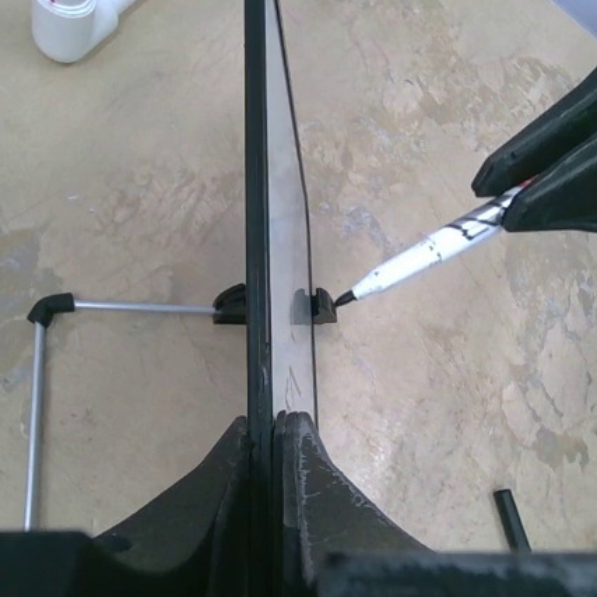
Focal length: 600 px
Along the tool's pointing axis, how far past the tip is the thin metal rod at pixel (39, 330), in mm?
128mm
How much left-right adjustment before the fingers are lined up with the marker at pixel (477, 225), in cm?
right: 5.9cm
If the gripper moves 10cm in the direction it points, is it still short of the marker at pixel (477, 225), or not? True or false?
false
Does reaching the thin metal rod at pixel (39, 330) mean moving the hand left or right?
left
